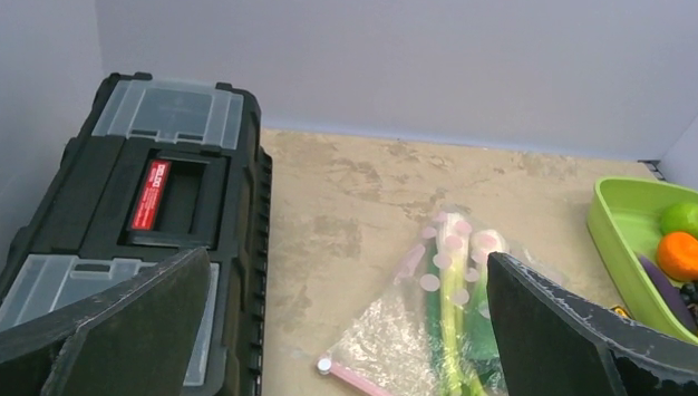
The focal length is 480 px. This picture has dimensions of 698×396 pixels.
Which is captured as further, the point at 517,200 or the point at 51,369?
the point at 517,200

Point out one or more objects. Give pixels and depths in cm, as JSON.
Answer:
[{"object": "bag", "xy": [410, 340], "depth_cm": 62.6}, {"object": "greens", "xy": [455, 321], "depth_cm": 62.3}, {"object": "zipper", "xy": [377, 392], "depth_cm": 54.8}]

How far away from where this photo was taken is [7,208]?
1.776 ft

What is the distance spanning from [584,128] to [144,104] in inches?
34.38

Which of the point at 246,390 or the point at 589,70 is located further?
the point at 589,70

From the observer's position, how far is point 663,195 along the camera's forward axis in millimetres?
874

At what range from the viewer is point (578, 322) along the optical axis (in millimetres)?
88

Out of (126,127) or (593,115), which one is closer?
(126,127)

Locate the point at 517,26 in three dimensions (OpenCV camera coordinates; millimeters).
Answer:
(299, -303, 823)

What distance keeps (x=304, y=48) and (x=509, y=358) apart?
76.2cm

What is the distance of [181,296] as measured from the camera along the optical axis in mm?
128

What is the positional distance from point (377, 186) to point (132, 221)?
0.475 metres

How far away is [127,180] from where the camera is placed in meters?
0.451

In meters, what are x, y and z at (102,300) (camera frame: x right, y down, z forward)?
(-0.051, 0.021, 0.102)

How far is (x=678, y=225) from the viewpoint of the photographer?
2.751 ft

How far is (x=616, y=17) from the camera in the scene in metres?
0.831

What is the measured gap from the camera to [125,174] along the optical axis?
0.454 metres

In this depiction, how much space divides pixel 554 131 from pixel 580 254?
0.312 m
